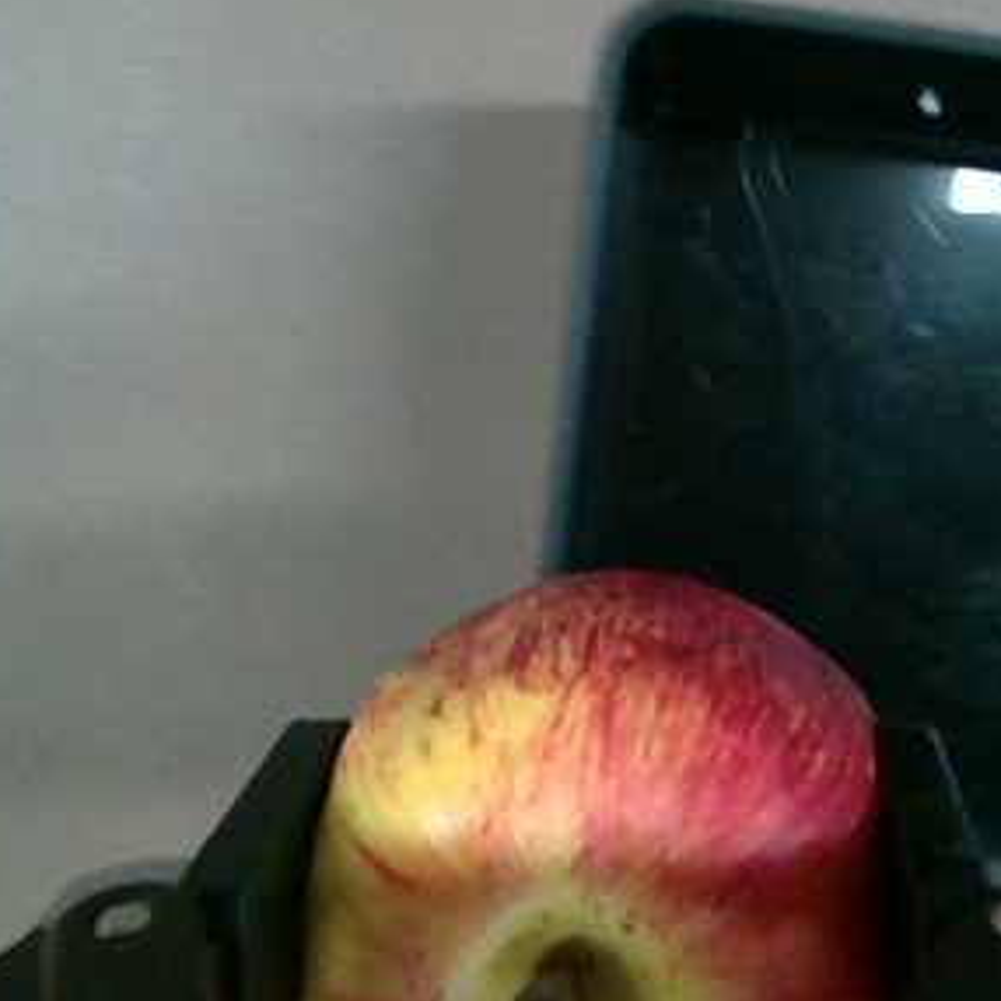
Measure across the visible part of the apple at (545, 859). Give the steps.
Physical size ≈ 5.6 cm
Endpoints: (316, 859), (876, 859)
Apparent size = 876 - 316 = 560 px
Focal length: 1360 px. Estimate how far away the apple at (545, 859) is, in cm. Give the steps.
Distance from the camera = focal length × physical size / apparent size = 1360 × 5.6 / 560 = 13.6 cm
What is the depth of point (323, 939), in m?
0.134
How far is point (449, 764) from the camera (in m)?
0.135
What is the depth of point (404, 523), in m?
0.338
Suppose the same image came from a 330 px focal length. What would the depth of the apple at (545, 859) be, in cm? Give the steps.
Distance from the camera = focal length × physical size / apparent size = 330 × 5.6 / 560 = 3.3 cm
